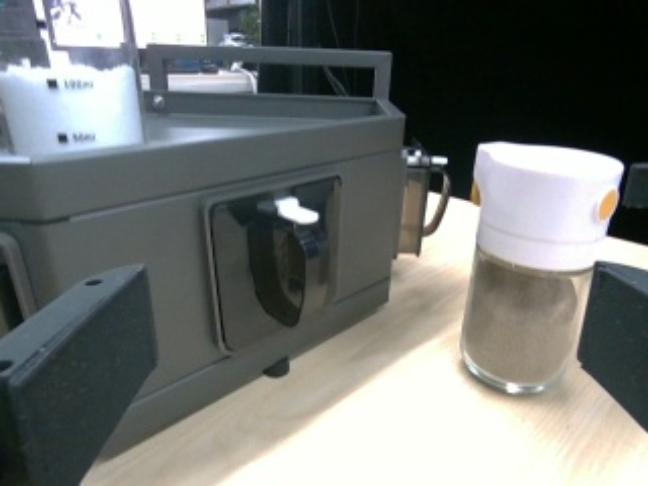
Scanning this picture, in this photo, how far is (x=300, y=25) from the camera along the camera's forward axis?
1058mm

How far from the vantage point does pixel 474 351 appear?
0.247 meters

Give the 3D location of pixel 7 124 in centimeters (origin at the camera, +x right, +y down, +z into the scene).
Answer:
(-13.3, -5.0, 18.5)

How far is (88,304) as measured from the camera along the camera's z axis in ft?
0.248

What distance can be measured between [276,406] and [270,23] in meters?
1.048

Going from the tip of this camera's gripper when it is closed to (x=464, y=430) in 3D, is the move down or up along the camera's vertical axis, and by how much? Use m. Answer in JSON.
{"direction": "down", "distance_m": 0.087}

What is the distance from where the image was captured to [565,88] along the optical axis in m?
0.839

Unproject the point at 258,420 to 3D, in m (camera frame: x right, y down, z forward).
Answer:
(-0.034, 0.092, 0.227)

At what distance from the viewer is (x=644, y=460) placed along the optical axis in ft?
0.667

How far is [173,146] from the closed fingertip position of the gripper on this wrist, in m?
0.104

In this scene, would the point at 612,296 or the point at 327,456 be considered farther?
the point at 327,456

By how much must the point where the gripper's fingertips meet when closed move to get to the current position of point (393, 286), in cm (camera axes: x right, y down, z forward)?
(4.7, 2.9, 25.2)

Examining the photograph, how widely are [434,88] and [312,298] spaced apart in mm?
945

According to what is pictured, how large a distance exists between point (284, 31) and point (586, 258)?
1.049 meters

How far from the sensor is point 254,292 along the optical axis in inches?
8.75

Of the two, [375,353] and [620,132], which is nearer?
[375,353]

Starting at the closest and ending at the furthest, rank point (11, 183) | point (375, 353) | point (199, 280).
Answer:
1. point (11, 183)
2. point (199, 280)
3. point (375, 353)

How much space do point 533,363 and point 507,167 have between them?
0.352ft

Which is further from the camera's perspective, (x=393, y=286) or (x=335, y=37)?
(x=335, y=37)

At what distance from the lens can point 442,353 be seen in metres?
0.280

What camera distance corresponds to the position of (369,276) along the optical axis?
0.984 ft

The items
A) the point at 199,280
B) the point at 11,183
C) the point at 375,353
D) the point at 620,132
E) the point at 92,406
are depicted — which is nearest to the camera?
the point at 92,406

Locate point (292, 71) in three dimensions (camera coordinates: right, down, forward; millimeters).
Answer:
(-80, -438, 1127)

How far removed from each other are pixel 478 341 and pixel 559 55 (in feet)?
2.656

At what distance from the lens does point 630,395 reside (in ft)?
0.264

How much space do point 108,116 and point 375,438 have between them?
193mm

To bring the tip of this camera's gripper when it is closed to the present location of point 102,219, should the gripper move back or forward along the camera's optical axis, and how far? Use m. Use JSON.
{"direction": "forward", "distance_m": 0.051}
